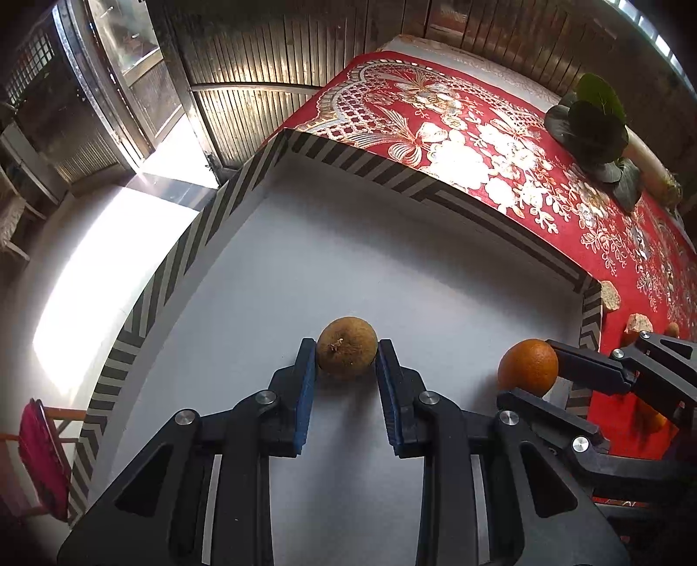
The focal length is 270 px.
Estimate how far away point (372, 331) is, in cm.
11.6
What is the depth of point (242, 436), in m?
0.061
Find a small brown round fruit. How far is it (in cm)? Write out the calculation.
Location: (347, 346)
Endpoints: (317, 346), (377, 346)
Size in the image = 377 - 317 = 60 px
Actual size ≈ 2.5 cm
Distance from the camera = focal length × actual size / size in the image = 270 × 2.5 / 60 = 11.2 cm
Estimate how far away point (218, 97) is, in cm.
66.8
